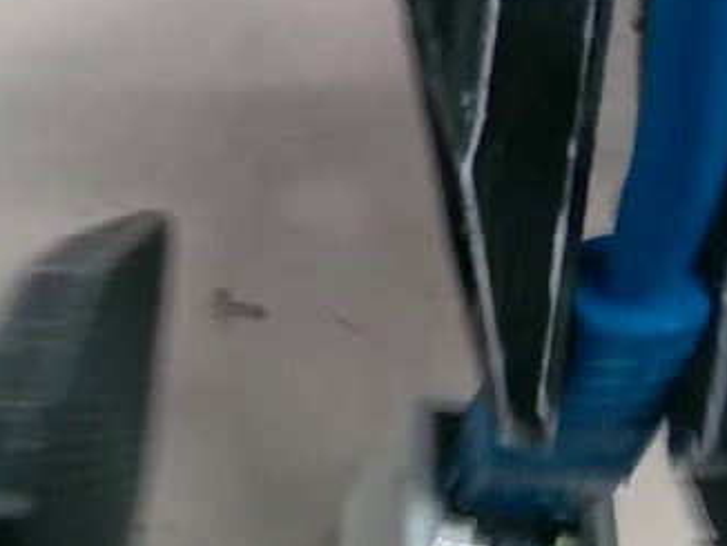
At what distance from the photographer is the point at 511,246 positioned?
0.06 metres

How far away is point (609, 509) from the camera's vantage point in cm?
8.7

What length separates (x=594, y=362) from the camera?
0.208 feet

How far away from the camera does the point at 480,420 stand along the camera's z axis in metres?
0.08

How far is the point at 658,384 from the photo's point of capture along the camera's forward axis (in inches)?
2.55

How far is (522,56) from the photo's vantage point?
0.201 feet

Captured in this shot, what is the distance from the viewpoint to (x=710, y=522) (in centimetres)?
8.7

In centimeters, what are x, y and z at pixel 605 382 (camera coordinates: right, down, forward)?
(1.7, 0.8, 6.5)

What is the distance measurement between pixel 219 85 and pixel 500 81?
0.11m

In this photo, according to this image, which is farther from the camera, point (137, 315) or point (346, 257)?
point (346, 257)

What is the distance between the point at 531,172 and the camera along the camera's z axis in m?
0.06

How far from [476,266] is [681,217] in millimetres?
14

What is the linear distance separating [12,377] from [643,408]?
47mm

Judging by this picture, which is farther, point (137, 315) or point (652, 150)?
point (137, 315)

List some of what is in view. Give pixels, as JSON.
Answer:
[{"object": "blue cable", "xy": [694, 50]}]

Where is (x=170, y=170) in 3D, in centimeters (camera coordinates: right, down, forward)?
(-3.3, -1.7, 14.7)

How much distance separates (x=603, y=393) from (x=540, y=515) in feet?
0.07

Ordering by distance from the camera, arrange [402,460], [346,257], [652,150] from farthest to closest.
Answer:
[346,257] → [402,460] → [652,150]
